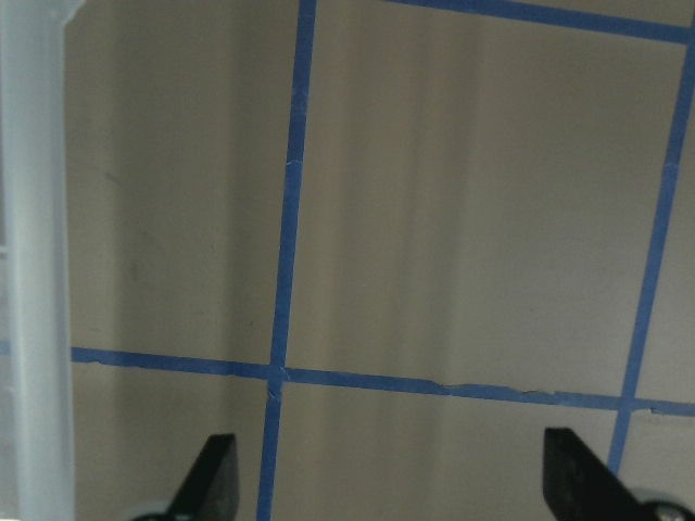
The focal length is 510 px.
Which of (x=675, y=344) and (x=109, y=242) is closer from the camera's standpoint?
(x=109, y=242)

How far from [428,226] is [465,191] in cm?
3.2

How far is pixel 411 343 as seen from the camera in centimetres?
33.4

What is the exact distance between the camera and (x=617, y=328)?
1.112 feet

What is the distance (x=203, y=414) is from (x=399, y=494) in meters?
0.15

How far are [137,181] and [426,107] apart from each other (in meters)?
0.18

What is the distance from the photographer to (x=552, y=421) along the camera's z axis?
349 mm

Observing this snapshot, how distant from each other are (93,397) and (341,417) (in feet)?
0.54

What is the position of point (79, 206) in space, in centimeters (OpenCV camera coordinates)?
(-16.6, -3.3, 31.0)

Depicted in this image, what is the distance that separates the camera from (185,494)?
0.371 ft

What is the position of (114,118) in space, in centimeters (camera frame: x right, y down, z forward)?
(-14.1, -8.5, 30.2)

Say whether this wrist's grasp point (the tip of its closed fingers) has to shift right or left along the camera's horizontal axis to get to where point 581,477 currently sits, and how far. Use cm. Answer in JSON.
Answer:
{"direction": "right", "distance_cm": 4.4}

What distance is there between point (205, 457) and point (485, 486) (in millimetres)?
283

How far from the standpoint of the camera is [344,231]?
319 millimetres

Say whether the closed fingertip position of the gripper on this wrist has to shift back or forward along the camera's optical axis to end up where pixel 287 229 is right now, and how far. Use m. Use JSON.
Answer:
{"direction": "forward", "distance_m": 0.157}

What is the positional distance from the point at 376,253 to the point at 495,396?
0.424 feet

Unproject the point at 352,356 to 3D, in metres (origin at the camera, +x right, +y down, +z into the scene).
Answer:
(0.002, 0.064, 0.334)

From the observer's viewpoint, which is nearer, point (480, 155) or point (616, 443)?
point (480, 155)

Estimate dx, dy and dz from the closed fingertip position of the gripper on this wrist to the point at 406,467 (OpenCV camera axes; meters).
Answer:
(0.028, 0.086, 0.190)

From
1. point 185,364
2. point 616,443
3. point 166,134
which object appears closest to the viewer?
point 166,134

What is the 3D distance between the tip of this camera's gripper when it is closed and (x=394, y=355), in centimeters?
17.6

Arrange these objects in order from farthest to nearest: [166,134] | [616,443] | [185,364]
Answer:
[616,443]
[185,364]
[166,134]

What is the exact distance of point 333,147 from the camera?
31.0cm

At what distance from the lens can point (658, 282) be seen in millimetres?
334

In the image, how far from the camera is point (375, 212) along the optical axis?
0.32 m

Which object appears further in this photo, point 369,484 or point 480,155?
point 369,484

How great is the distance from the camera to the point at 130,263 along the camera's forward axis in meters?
0.32
